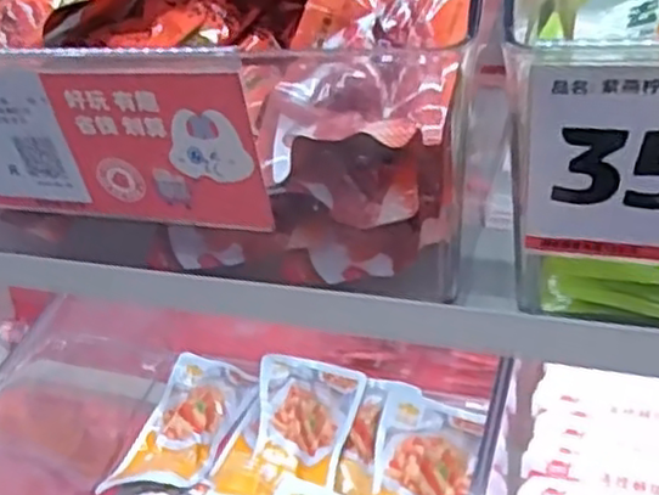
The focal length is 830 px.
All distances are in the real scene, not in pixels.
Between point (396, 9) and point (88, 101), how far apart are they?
0.109m

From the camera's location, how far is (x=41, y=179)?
11.48 inches

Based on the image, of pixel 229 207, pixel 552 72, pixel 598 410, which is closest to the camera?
pixel 552 72

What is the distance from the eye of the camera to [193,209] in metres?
0.278

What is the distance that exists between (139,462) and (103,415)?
0.055m

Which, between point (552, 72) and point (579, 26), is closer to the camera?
point (552, 72)

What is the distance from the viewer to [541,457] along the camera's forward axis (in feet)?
1.363

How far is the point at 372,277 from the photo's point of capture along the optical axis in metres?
0.294

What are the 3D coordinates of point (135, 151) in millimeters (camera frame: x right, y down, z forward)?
(-65, -32, 270)

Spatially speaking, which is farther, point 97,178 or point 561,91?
point 97,178

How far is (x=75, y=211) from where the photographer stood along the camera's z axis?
11.88 inches

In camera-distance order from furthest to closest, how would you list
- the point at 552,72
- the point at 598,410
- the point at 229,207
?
the point at 598,410, the point at 229,207, the point at 552,72

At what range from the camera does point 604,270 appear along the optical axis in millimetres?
262

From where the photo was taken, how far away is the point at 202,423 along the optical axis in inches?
21.28

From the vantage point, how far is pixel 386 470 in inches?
20.05

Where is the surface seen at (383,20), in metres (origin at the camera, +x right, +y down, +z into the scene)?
(0.017, -0.076, 0.290)

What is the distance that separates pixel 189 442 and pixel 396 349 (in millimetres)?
509

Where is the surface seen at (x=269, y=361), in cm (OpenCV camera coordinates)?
(-4.2, 7.8, 56.1)

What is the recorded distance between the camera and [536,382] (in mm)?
443

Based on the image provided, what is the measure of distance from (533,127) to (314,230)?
0.100 m

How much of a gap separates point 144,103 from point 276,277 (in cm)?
8.6

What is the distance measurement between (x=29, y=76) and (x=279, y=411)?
320 millimetres
